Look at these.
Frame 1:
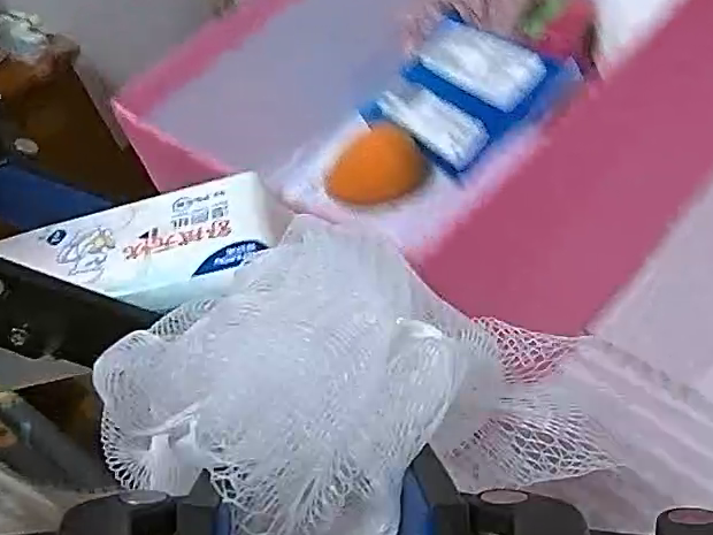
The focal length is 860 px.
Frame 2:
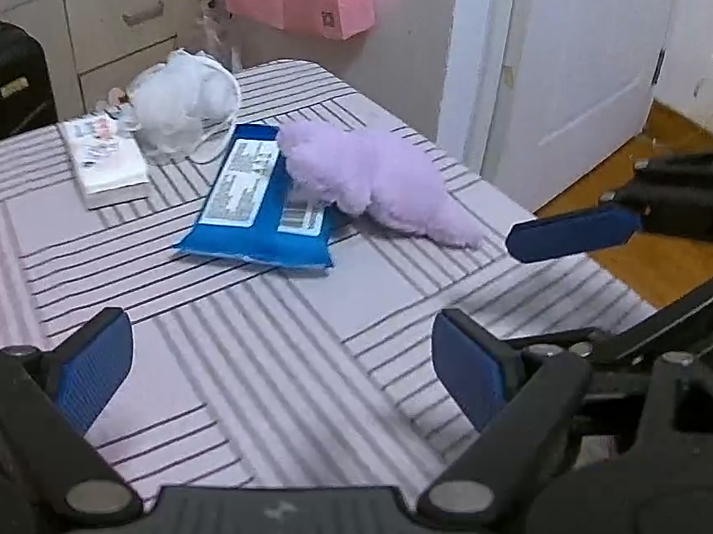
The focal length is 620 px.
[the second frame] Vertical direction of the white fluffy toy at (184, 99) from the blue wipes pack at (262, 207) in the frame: up
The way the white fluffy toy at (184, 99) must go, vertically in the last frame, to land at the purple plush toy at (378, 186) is down.
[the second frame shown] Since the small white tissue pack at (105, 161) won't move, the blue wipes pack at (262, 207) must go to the left in the image to meet it.
